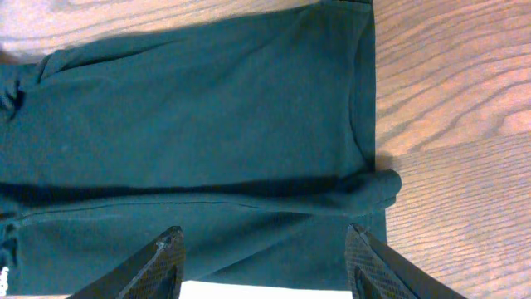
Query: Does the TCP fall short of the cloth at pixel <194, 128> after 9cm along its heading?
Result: Yes.
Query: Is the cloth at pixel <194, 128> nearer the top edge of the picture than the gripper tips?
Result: Yes.
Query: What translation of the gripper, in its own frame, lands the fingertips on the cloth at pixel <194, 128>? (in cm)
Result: 7.4 to the left; 2.8 down; 19.5 forward
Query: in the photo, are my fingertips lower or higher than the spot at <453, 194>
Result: Lower.
